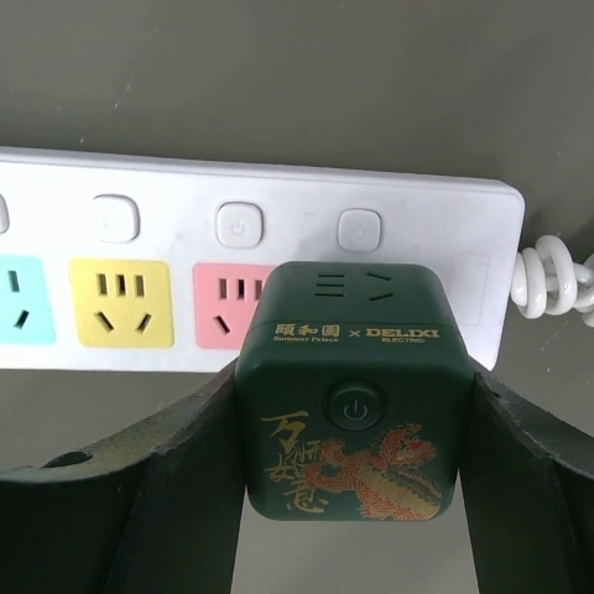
- I'm wondering whether the dark green cube plug seen at (357, 386) is less wide than 100 millimeters.
- yes
- Depth check: which is nearer the camera, the dark green cube plug seen at (357, 386) or the white power strip seen at (493, 266)?
- the dark green cube plug
- Find the depth of the pink socket seen at (227, 303). Roughly is fine.
- around 174 millimeters
